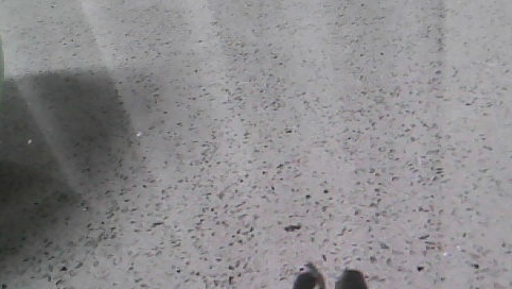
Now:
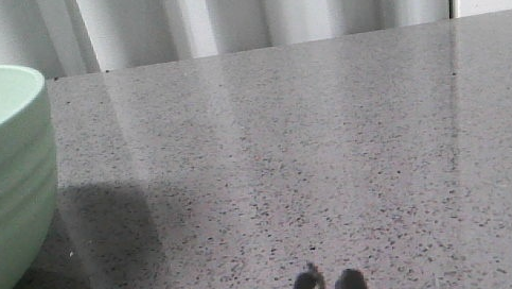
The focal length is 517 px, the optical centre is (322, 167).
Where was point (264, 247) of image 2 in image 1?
[236, 131]
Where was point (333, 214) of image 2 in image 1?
[311, 96]
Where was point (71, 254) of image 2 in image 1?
[29, 142]
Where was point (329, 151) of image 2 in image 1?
[307, 34]
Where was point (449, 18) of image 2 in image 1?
out of view
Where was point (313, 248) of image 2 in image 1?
[289, 131]
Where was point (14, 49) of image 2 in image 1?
out of view
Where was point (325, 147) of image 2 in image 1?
[303, 30]
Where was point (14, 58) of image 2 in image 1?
out of view
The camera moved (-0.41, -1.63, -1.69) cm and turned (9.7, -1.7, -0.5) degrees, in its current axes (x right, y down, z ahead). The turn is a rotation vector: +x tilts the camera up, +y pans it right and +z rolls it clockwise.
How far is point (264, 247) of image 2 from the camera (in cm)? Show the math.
Same point in image 1: (236, 131)
Lens distortion: small
Without the rotation = (236, 131) rotated by (-9.7, 1.7, 0.5) degrees = (251, 218)
Shift in y = 218 - 247 = -29 px
Pixels from centre = 218 - 167 = 51 px
Depth = (focal length * move down - pixels from centre * move ahead) / shift = (517 * (-1.63) - 51 * (-1.69)) / (-29) = (-842.71 - (-86.19)) / (-29) = -756.52 / (-29) = 26.1 cm
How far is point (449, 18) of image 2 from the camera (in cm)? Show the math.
Same point in image 1: out of view, so can't triangulate
Depth: about 63.2 cm
